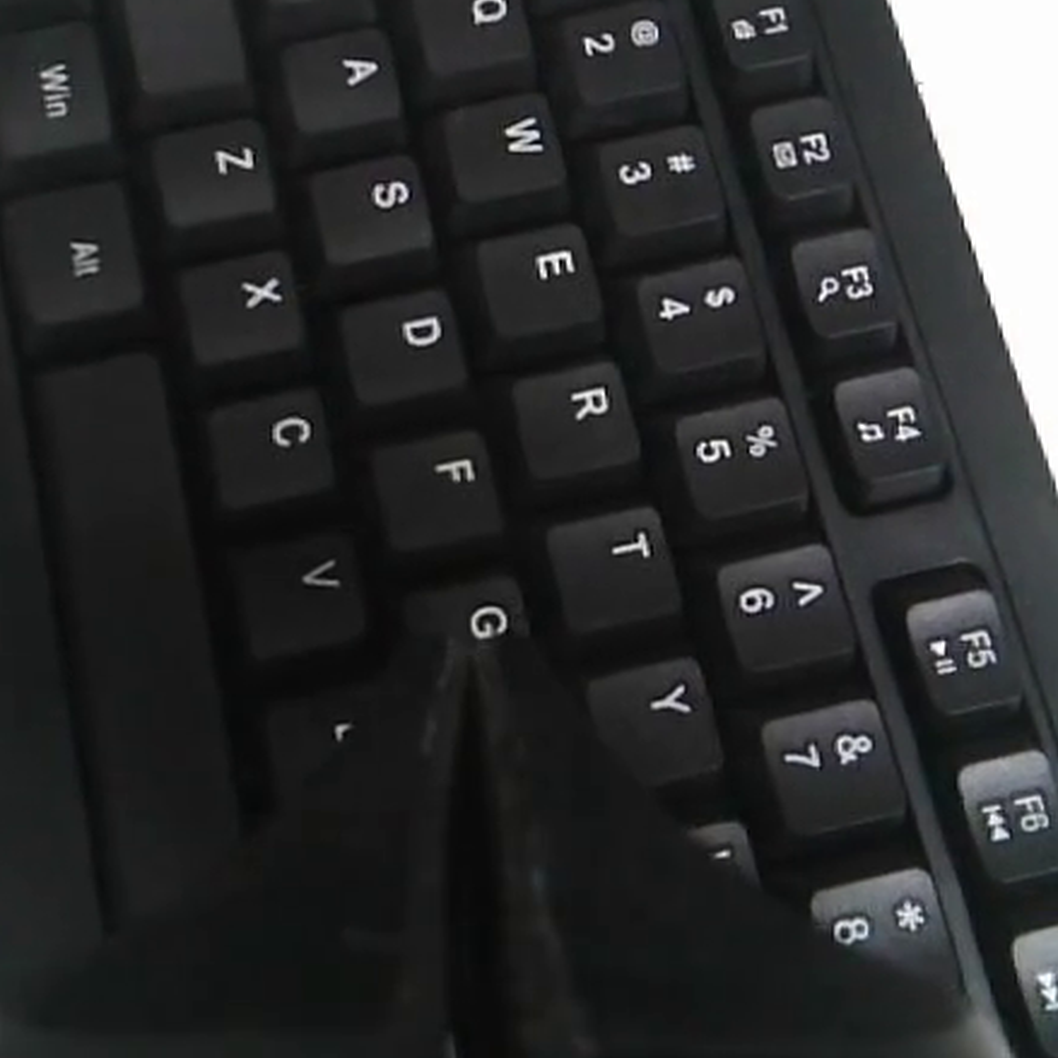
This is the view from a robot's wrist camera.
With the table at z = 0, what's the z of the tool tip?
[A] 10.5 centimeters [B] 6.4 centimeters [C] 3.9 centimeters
C
